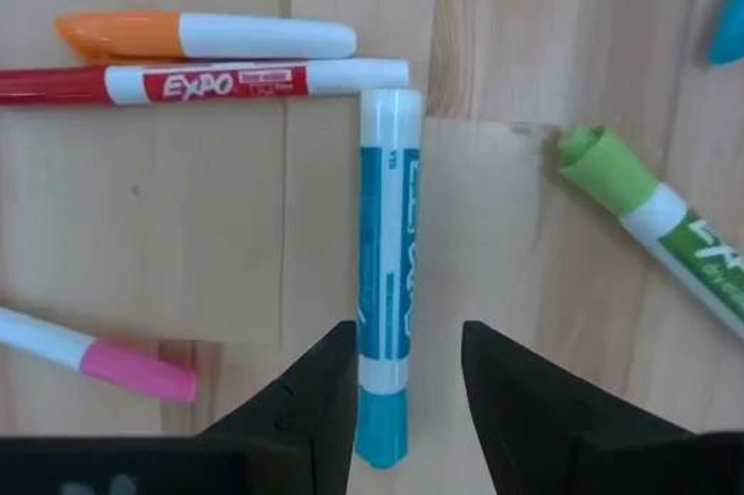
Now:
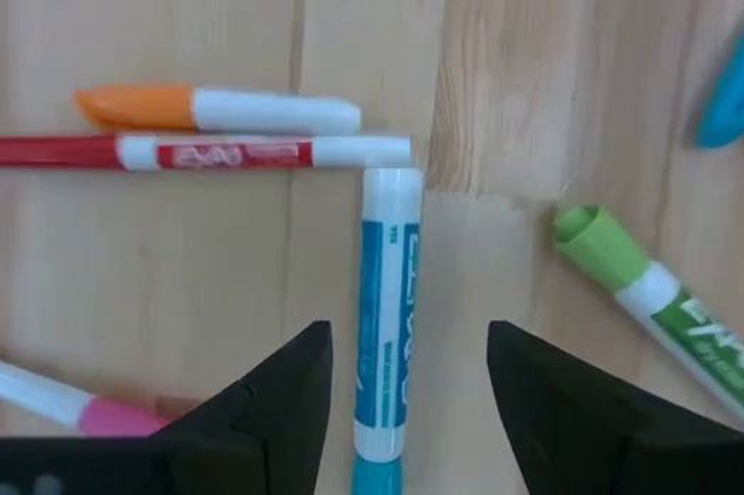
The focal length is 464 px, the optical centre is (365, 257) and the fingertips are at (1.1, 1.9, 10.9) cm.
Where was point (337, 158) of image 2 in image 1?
[333, 83]
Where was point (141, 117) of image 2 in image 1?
[126, 45]
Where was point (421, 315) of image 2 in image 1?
[422, 245]
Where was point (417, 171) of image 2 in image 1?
[416, 93]
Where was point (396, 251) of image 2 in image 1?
[395, 176]
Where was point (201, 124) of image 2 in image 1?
[188, 50]
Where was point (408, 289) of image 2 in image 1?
[409, 217]
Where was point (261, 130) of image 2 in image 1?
[251, 56]
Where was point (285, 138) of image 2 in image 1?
[277, 63]
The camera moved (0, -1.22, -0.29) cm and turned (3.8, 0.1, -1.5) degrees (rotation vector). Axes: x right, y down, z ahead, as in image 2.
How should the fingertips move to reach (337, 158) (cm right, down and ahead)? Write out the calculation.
Match in image 1: (333, 83)
Lens distortion: small
With the camera's turn undone = (333, 83) rotated by (-3.8, -0.1, 1.5) degrees = (337, 117)
Parallax in y = 117 - 158 = -41 px
Pixels from centre = 117 - 257 = -140 px
Depth = (focal length · move down - pixels from centre · move ahead) / parallax = (464 · (-1.22) - (-140) · (-0.29)) / (-41) = (-566.08 - 40.6) / (-41) = -606.68 / (-41) = 14.8 cm
Right of the camera = (x - centre x) · depth / focal length = (337 - 365) · 14.8 / 464 = -0.9 cm
Down from the camera = (y - centre y) · depth / focal length = (158 - 257) · 14.8 / 464 = -3.2 cm
Offset = (right, down, depth) - fingertips = (-0.9, -3.2, 14.8) - (1.1, 1.9, 10.9) = (-2.0, -5.1, 3.9) cm
Between the fingers? no
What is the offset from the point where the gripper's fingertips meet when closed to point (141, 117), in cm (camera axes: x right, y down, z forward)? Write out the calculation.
Match in image 1: (126, 45)
Lens distortion: small
With the camera's turn undone = (126, 45) rotated by (-3.8, -0.1, 1.5) degrees = (137, 75)
Parallax in y = 75 - 117 = -42 px
Pixels from centre = 75 - 257 = -182 px
Depth = (focal length · move down - pixels from centre · move ahead) / parallax = (464 · (-1.22) - (-182) · (-0.29)) / (-42) = (-566.08 - 52.78) / (-42) = -618.86 / (-42) = 14.7 cm
Right of the camera = (x - centre x) · depth / focal length = (141 - 365) · 14.7 / 464 = -7.1 cm
Down from the camera = (y - centre y) · depth / focal length = (117 - 257) · 14.7 / 464 = -4.4 cm
Offset = (right, down, depth) - fingertips = (-7.1, -4.4, 14.7) - (1.1, 1.9, 10.9) = (-8.2, -6.3, 3.8) cm
Between the fingers? no
